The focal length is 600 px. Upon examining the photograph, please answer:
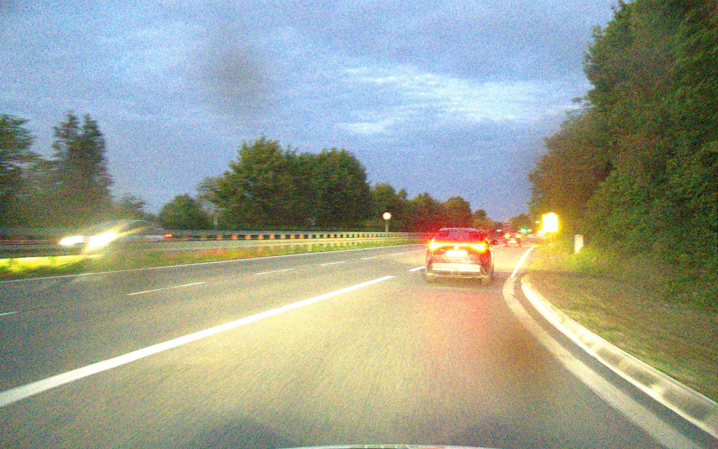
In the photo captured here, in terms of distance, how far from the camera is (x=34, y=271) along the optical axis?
1638 cm

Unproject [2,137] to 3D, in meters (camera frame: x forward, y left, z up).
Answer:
(49.92, 29.98, 6.59)

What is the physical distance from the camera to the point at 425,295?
1368 centimetres

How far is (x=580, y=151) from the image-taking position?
4163 cm

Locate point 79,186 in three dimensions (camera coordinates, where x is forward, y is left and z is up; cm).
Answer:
(5023, 2371, 274)

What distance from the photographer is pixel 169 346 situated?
730 centimetres

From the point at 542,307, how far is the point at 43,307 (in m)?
9.05

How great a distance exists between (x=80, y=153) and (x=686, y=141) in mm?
48097

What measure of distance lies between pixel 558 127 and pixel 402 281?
99.3 feet

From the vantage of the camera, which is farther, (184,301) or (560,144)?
(560,144)

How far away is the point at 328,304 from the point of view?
11758 millimetres

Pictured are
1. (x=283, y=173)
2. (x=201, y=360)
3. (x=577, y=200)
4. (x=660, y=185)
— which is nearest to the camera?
(x=201, y=360)

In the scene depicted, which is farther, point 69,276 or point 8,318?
point 69,276

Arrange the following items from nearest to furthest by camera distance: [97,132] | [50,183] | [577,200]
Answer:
[577,200]
[50,183]
[97,132]

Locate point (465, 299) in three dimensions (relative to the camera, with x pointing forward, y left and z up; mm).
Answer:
(13050, -2160, -1630)

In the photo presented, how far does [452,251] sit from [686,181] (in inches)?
263

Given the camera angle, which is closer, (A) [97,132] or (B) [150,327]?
(B) [150,327]

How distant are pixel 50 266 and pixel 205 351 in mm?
11202

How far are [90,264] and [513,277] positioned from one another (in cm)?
1339

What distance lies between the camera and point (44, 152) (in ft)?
164

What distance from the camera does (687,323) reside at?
1005 centimetres

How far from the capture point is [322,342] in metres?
7.75

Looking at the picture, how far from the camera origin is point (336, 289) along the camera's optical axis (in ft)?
47.4
